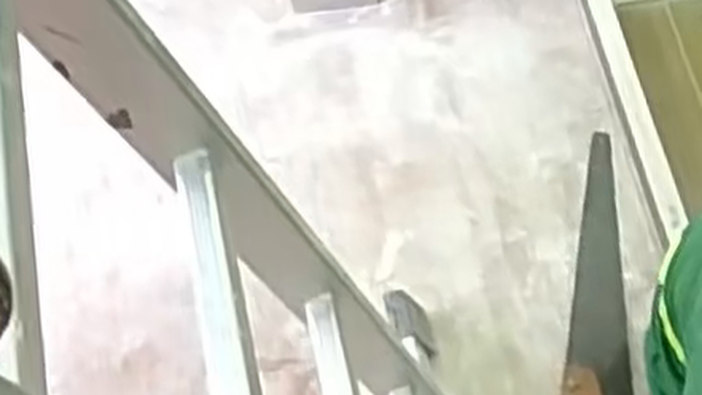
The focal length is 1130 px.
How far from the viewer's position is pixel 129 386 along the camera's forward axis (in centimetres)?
153.6

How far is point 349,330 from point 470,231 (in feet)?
1.867

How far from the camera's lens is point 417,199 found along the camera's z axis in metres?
1.628

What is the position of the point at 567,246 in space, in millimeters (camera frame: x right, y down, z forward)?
(303, 67, 1558)

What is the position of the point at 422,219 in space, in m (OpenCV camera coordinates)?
(0.103, 0.031, 1.616)

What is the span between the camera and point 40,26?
2.330 ft

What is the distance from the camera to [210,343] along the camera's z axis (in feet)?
2.467

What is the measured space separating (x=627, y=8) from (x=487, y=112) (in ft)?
2.314

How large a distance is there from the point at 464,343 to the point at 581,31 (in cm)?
55.1

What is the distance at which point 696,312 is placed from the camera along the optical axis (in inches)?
39.03

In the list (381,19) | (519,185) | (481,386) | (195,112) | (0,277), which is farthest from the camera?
(381,19)

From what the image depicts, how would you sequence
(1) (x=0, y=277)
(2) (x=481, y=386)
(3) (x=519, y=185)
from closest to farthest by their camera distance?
(1) (x=0, y=277) → (2) (x=481, y=386) → (3) (x=519, y=185)

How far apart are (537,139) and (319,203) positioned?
33.4 cm

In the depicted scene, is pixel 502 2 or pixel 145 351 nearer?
pixel 145 351

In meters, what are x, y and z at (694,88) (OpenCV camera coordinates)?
(0.645, -0.206, 2.086)

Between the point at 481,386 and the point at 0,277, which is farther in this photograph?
the point at 481,386

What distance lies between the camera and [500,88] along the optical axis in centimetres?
171.5

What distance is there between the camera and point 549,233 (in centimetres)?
157.4

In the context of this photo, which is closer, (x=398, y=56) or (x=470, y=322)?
(x=470, y=322)

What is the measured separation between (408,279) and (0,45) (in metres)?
1.053

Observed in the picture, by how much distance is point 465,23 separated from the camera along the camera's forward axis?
1800 mm

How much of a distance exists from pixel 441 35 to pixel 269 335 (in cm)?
56.5

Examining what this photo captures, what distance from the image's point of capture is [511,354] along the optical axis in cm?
148.2
